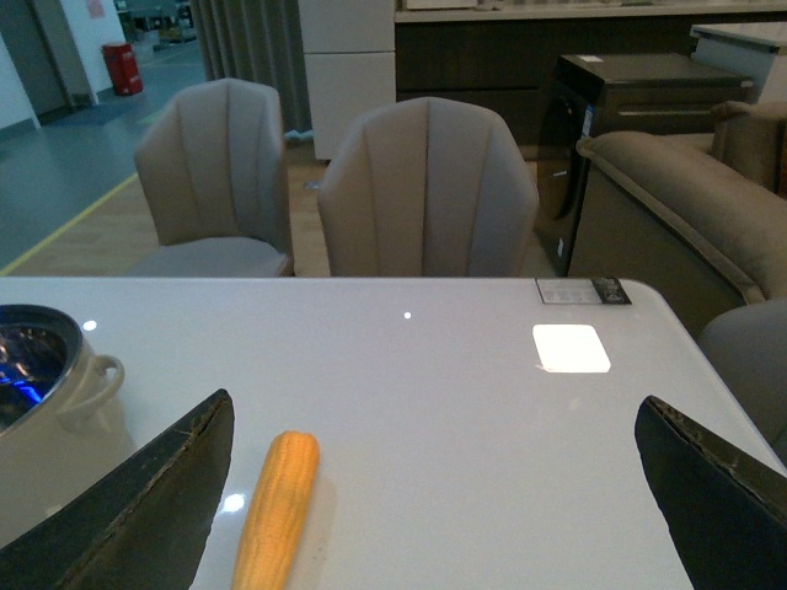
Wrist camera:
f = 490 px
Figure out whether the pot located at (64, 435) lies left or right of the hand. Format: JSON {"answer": "left"}
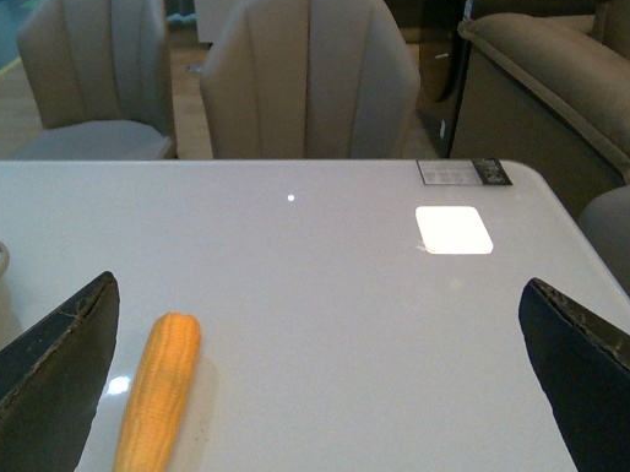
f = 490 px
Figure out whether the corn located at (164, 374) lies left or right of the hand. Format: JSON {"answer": "left"}
